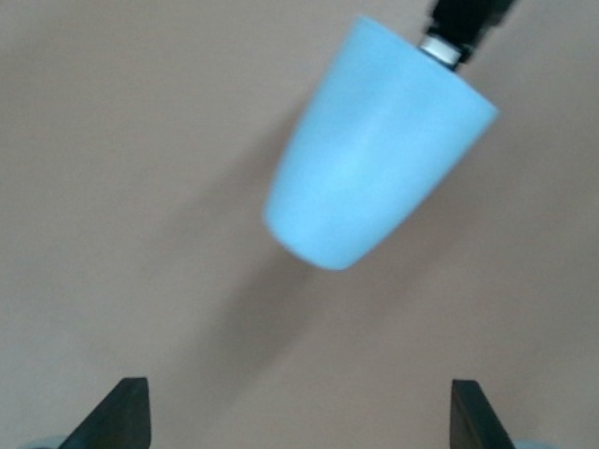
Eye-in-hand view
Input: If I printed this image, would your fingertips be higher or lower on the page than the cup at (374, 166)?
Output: lower
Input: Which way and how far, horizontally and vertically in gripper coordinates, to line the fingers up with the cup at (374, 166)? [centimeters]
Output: right: 3.7 centimeters / up: 8.0 centimeters
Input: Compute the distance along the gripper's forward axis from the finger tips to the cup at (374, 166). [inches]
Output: approx. 6.5 inches
